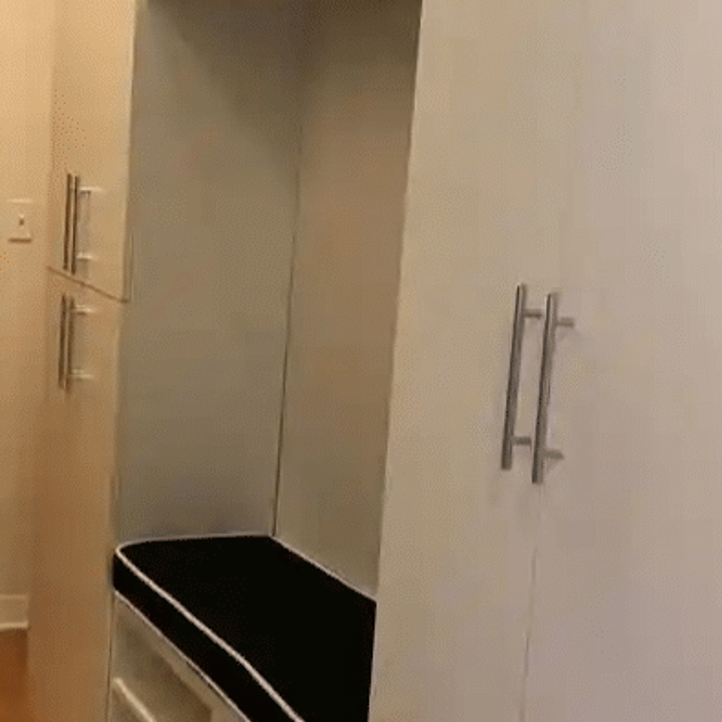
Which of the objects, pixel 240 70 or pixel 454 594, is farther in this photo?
pixel 240 70

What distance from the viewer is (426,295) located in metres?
2.13

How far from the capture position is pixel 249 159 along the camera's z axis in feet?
10.9

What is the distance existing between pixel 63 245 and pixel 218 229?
45cm

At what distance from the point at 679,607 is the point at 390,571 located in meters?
0.62

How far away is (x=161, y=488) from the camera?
335 centimetres

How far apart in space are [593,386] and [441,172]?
430 millimetres

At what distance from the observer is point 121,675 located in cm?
337

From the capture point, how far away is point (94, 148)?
3.35 meters

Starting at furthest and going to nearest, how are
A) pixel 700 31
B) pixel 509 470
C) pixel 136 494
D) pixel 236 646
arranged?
pixel 136 494 > pixel 236 646 > pixel 509 470 > pixel 700 31

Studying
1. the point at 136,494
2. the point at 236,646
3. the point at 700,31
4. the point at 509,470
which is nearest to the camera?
the point at 700,31

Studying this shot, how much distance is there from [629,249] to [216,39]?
169cm

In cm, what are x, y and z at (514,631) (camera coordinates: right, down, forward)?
(19, 34, 197)

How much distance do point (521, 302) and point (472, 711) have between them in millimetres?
558

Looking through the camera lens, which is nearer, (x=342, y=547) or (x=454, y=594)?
(x=454, y=594)

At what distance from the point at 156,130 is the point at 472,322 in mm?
1359

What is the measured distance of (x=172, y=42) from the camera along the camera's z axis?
10.4 ft

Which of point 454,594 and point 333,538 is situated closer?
point 454,594

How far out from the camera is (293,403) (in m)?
3.41

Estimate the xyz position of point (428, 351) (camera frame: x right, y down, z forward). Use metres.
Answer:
(0.09, -0.01, 2.13)

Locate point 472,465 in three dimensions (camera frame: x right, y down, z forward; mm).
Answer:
(146, 137, 2036)

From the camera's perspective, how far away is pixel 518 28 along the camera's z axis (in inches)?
75.6

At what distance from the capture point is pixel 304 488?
339cm
